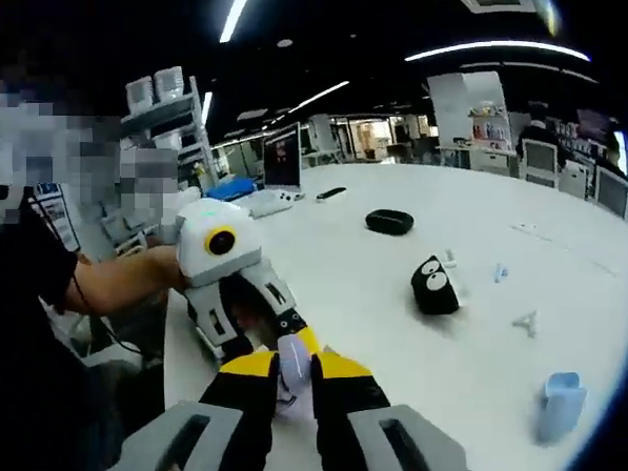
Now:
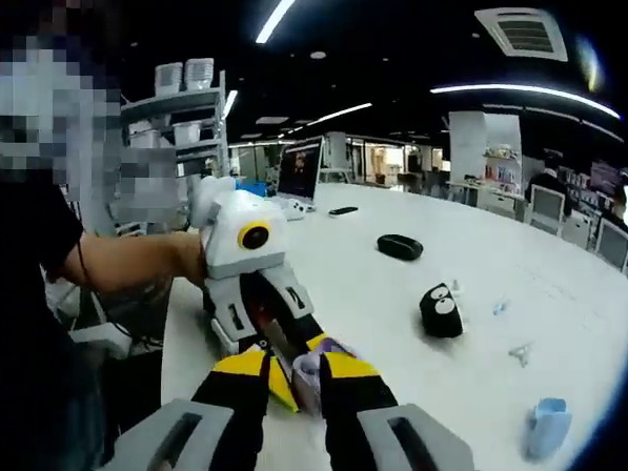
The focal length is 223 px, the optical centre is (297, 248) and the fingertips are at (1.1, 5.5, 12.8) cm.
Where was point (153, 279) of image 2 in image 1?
[146, 294]
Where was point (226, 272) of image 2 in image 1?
[203, 280]
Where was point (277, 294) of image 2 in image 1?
[258, 293]
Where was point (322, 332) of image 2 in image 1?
[306, 326]
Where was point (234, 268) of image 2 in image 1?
[209, 275]
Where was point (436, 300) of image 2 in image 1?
[427, 275]
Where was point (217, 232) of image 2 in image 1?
[183, 245]
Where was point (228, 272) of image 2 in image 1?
[205, 280]
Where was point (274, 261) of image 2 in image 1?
[248, 261]
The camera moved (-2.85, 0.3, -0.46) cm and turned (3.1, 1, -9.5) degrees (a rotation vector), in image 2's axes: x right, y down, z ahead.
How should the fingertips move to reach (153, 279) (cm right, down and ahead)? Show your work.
In image 1: (146, 294)
Lens distortion: too large to triangulate
Depth by eye ≈ 24.7 cm
Right of the camera ≈ -19.0 cm
Down from the camera ≈ 4.0 cm
From the fingertips = (right, down, depth) − fingertips = (-19.0, 4.0, 24.7) − (1.1, 5.5, 12.8) = (-20.1, -1.5, 11.9) cm
Would the fingertips close on that exact spot? no
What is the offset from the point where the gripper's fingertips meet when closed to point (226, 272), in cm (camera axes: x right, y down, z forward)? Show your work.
In image 1: (203, 280)
Lens distortion: too large to triangulate
Depth by eye ≈ 18.5 cm
Right of the camera ≈ -6.1 cm
Down from the camera ≈ 2.1 cm
From the fingertips = (right, down, depth) − fingertips = (-6.1, 2.1, 18.5) − (1.1, 5.5, 12.8) = (-7.2, -3.4, 5.7) cm
Would the fingertips close on that exact spot? no
